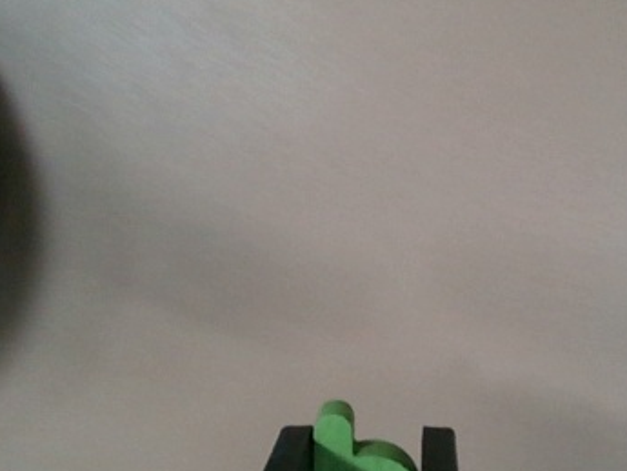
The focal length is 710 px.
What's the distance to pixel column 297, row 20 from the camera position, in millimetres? approximately 266 millimetres
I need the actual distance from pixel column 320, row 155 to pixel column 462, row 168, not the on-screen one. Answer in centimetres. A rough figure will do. approximately 5 centimetres
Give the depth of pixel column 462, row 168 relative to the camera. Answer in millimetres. approximately 259 millimetres
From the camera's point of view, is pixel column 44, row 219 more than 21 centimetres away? yes
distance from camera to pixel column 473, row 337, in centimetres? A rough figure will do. approximately 26 centimetres
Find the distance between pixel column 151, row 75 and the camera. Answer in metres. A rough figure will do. approximately 0.28 metres
